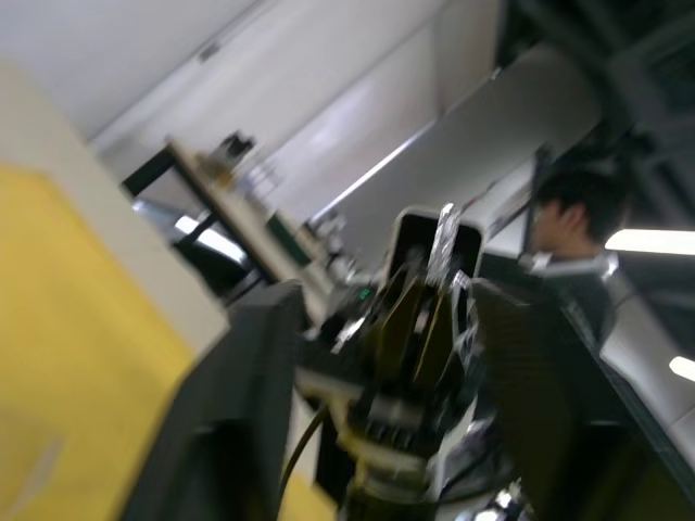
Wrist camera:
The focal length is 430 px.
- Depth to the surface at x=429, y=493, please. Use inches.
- Along the camera's viewing axis, the surface at x=429, y=493 is 7.4 in out.
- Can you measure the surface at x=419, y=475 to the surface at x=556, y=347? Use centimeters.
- The straight-line distance between the surface at x=419, y=475 and the surface at x=556, y=347 is 13.2 cm.
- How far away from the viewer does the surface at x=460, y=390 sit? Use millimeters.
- The surface at x=460, y=390 lies at roughly 142 mm from the camera.
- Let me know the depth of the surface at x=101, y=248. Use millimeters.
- In camera coordinates, the surface at x=101, y=248 has a depth of 475 mm.
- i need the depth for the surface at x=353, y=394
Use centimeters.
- In this image, the depth of the surface at x=353, y=394 is roughly 15.2 cm.
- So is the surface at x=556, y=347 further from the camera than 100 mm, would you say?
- No.
